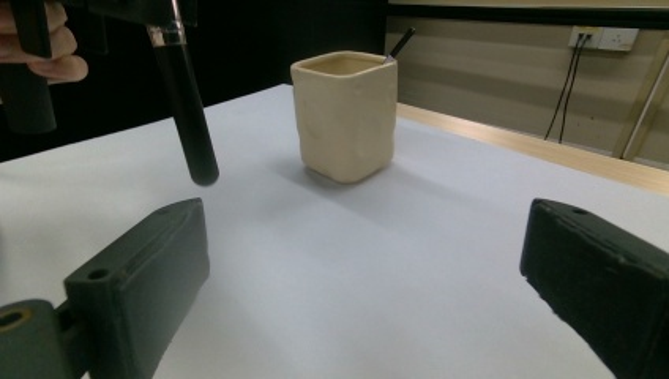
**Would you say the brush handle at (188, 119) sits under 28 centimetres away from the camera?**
Yes

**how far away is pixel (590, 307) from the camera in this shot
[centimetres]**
It's roughly 7.2 centimetres from the lens.

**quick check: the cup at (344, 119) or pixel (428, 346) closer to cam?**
The closer one is pixel (428, 346).

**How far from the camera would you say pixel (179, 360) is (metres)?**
Depth: 0.194 metres.

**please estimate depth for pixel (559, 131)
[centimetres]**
It's 127.2 centimetres away.

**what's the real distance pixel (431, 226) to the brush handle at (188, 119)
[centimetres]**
Estimated: 19.8 centimetres.

